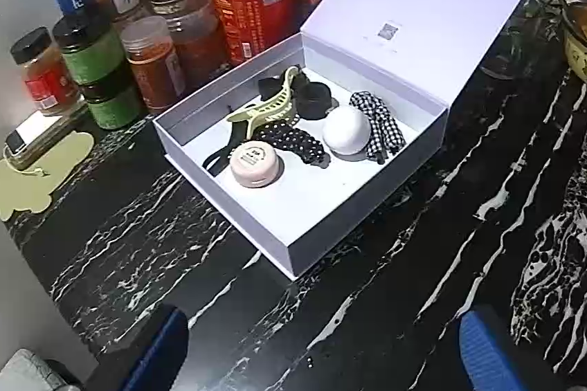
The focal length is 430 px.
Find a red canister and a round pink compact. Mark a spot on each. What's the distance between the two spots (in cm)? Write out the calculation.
Red canister: pixel (250, 1), depth ≈ 45.0 cm
Round pink compact: pixel (256, 162), depth ≈ 42.6 cm
Gap in the image plane ≈ 19.3 cm
Depth gap = 45.0 − 42.6 = 2.4 cm
Straight-line distance = √(gap in the image plane² + depth gap²) = √(19.3² + 2.4²) = 19.4 cm
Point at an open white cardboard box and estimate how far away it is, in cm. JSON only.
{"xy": [340, 225], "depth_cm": 37.9}
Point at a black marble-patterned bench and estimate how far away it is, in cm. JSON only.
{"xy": [478, 232], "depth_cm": 40.7}
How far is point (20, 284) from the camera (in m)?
0.603
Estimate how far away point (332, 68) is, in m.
0.493
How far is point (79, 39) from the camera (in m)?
0.393
